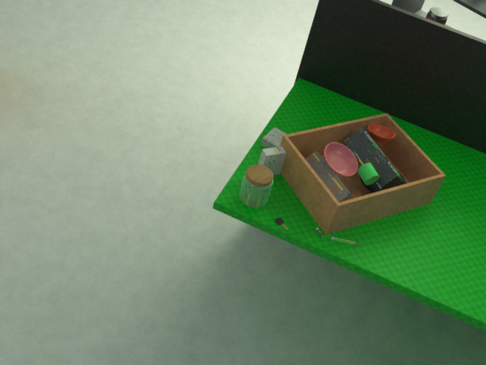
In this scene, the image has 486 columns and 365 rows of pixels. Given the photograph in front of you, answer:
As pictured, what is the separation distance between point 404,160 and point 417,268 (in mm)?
401

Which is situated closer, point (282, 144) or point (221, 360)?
point (282, 144)

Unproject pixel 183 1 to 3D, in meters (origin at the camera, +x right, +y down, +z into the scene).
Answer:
(-0.365, -1.110, 4.143)

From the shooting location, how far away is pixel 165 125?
3285mm

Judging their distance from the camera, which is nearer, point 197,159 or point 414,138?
point 414,138

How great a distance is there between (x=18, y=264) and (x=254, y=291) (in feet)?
2.986

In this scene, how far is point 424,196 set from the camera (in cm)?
203.9

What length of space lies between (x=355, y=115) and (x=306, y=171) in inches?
19.85

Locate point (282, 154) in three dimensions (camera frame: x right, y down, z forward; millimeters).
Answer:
(118, -82, 1993)

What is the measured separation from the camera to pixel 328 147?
6.578 ft

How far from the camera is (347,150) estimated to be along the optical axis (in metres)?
2.032

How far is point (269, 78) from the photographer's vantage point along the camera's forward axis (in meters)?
3.729

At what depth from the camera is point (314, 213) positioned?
1.939 meters

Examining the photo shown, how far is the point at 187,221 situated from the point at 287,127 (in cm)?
82.2

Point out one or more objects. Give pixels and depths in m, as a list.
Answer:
- cylinder [367,173]: 1.982 m

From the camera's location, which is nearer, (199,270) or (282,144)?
(282,144)

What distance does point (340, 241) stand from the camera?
6.222 feet

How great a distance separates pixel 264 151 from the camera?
1.978 meters
